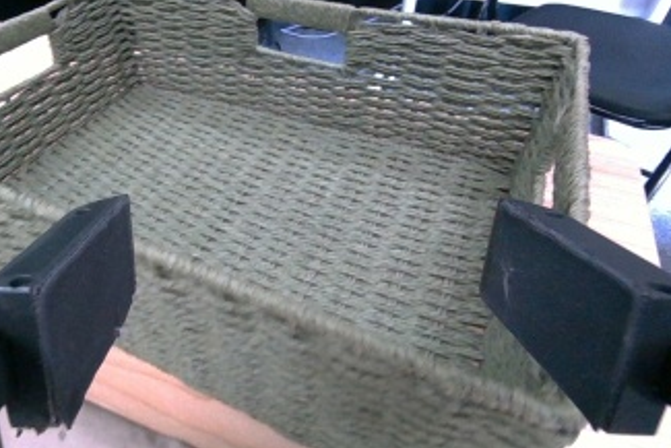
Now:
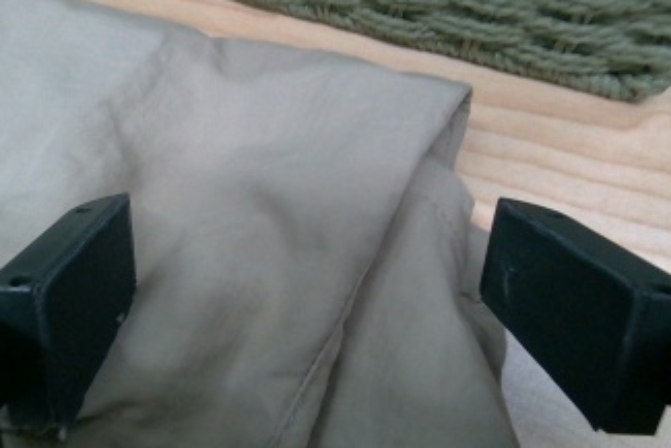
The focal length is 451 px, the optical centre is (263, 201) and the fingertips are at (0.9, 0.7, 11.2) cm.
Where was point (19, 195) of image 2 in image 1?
out of view
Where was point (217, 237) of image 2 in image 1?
out of view
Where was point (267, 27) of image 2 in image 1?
[202, 414]
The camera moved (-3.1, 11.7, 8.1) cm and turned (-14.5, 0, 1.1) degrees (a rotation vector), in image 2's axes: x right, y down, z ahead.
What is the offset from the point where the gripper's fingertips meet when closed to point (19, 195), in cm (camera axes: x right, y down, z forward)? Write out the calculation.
Same point in image 1: out of view, so can't triangulate
Depth ≈ 12.2 cm
Right of the camera = (x − centre x) × depth / focal length = (19 − 263) × 12.2 / 451 = -6.6 cm
Down from the camera = (y − centre y) × depth / focal length = (195 − 201) × 12.2 / 451 = -0.2 cm
From the fingertips = (right, down, depth) − fingertips = (-6.6, -0.2, 12.2) − (0.9, 0.7, 11.2) = (-7.5, -0.9, 1.0) cm
Would the fingertips close on that exact spot? no
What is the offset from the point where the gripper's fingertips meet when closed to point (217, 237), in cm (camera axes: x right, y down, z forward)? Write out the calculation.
Same point in image 1: out of view, so can't triangulate
Depth ≈ 11.3 cm
Right of the camera = (x − centre x) × depth / focal length = (217 − 263) × 11.3 / 451 = -1.2 cm
Down from the camera = (y − centre y) × depth / focal length = (237 − 201) × 11.3 / 451 = 0.9 cm
From the fingertips = (right, down, depth) − fingertips = (-1.2, 0.9, 11.3) − (0.9, 0.7, 11.2) = (-2.1, 0.2, 0.1) cm
Would the fingertips close on that exact spot? maybe
